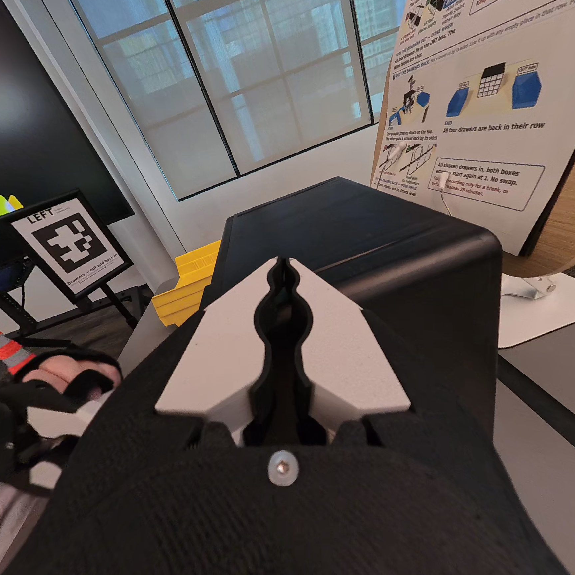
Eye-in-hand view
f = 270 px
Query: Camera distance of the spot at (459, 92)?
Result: 26 cm.
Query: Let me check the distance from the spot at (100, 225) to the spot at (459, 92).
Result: 110 cm.
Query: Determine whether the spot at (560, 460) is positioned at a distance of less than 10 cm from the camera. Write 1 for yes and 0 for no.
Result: 0
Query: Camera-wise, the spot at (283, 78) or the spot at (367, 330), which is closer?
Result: The spot at (367, 330).
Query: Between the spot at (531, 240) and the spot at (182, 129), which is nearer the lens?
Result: The spot at (531, 240).
